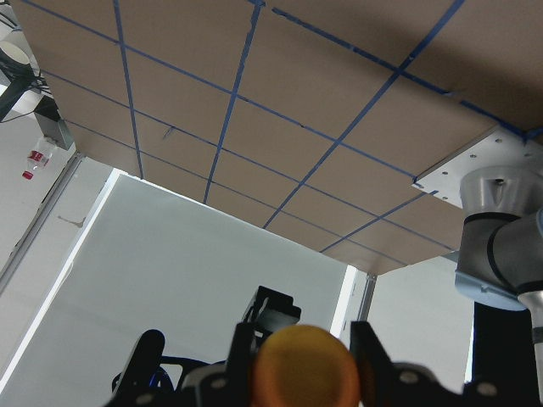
**Question:** Report the depth value at the cap at pixel column 305, row 369. Round it. Answer in a sentence.
**Answer:** Relative to the camera, the cap at pixel column 305, row 369 sits at a depth of 13 cm.

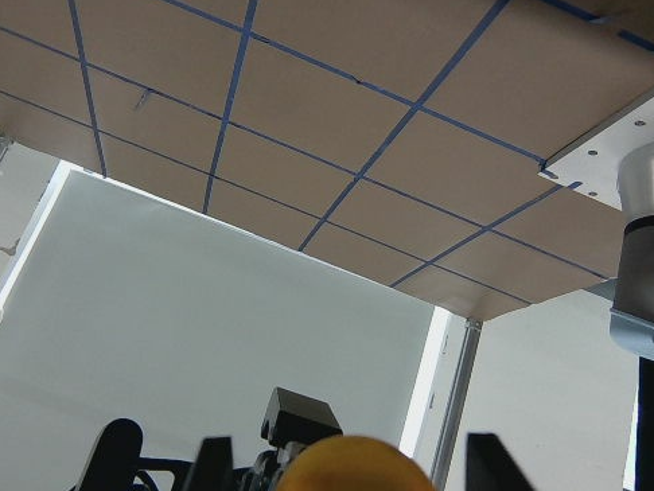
**Question:** Report the depth value at the spot at pixel column 502, row 205. Round it. Answer in a sentence.
**Answer:** Relative to the camera, the spot at pixel column 502, row 205 sits at a depth of 100 cm.

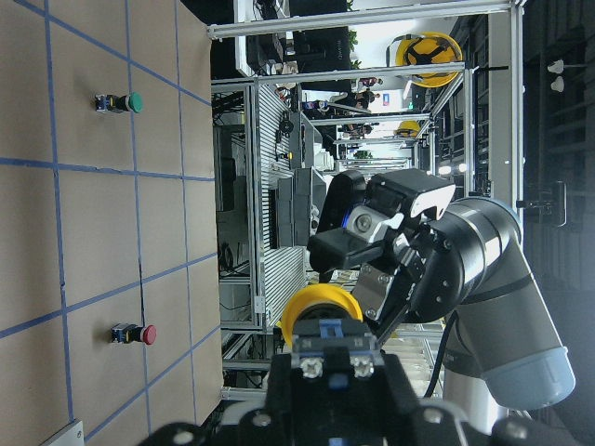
**Question:** Report the depth value at the cap at pixel column 322, row 308. Round it. Answer in a sentence.
**Answer:** Relative to the camera, the cap at pixel column 322, row 308 sits at a depth of 19 cm.

